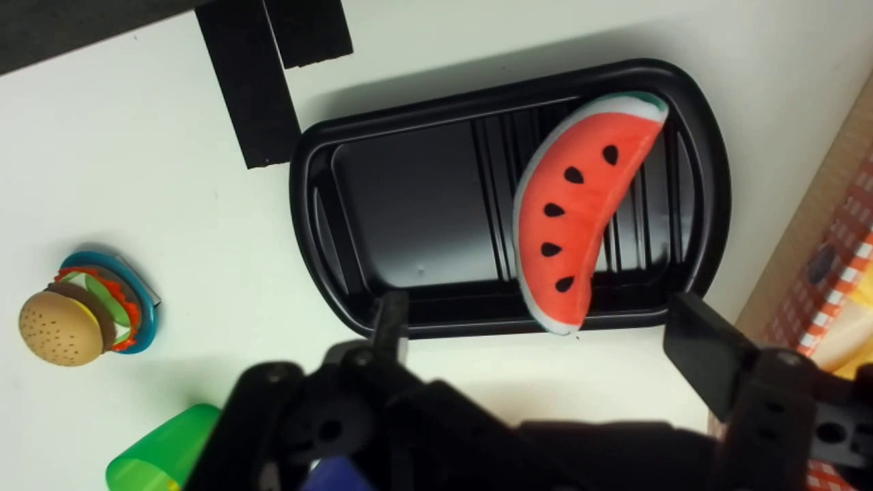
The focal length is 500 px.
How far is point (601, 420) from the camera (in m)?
0.368
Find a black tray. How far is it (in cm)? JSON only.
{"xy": [408, 212], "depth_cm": 33.8}
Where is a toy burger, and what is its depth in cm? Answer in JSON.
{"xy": [75, 314], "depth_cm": 38.2}
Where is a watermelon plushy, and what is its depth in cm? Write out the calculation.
Pixel: (566, 205)
Edge pixels: (528, 309), (615, 95)
Size in the image = √((615 - 528)² + (309 - 95)²) = 231 px
True size ≈ 12.6 cm
Distance = focal length · true size / size in the image = 500 · 12.6 / 231 = 27.3 cm
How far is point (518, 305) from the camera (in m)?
0.329
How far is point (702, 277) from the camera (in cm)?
28.0
